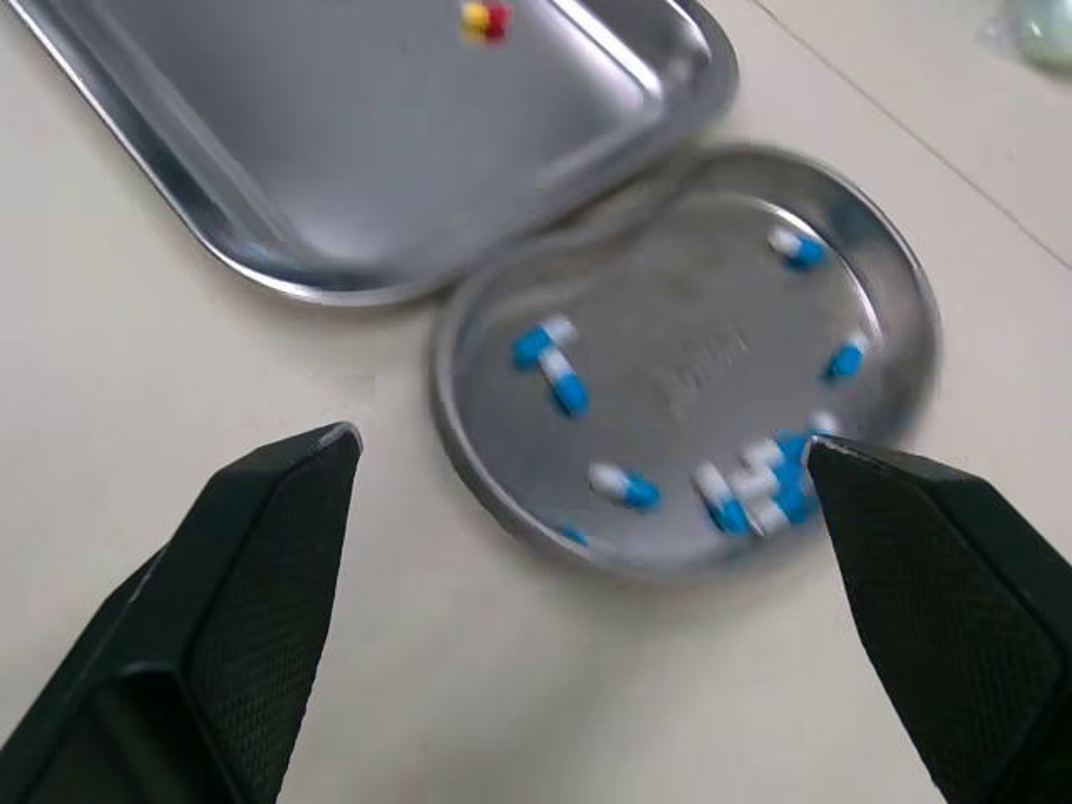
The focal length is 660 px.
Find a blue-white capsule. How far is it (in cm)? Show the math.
Pixel: (615, 484)
Edges: (589, 474), (659, 500)
Size in pixels = √((659 - 589)² + (500 - 474)²) = 75 px
Real size ≈ 2.1 cm
Depth = focal length · real size / size in pixels = 660 · 2.1 / 75 = 18.5 cm
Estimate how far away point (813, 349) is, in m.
0.224
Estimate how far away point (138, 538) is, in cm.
15.6
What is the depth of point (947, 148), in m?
0.291
